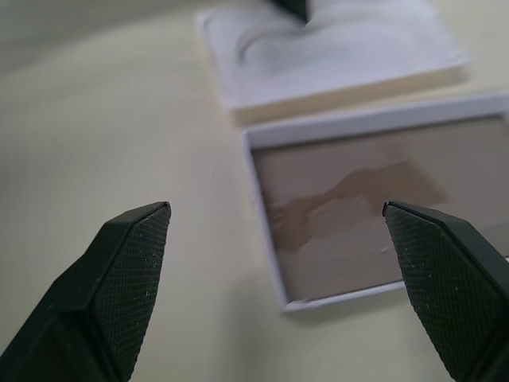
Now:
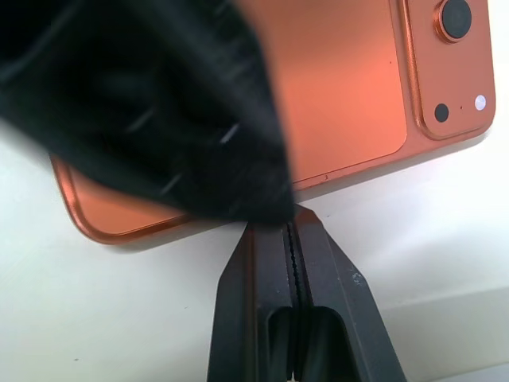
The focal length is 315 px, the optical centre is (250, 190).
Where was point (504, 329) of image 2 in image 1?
[404, 102]
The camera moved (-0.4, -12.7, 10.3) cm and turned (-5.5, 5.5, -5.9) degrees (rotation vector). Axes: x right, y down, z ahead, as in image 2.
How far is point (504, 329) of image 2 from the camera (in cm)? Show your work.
Same point in image 1: (404, 102)
Lens distortion: small
Without the rotation = (404, 102) rotated by (5.5, -5.5, 5.9) degrees = (381, 88)
Parallax in y = 88 - 329 = -241 px
Pixels from centre = 88 - 190 = -102 px
Depth = (focal length * move down - pixels from centre * move ahead) / parallax = (315 * (-12.7) - (-102) * 10.3) / (-241) = (-4000.5 - (-1050.6)) / (-241) = -2949.9 / (-241) = 12.2 cm
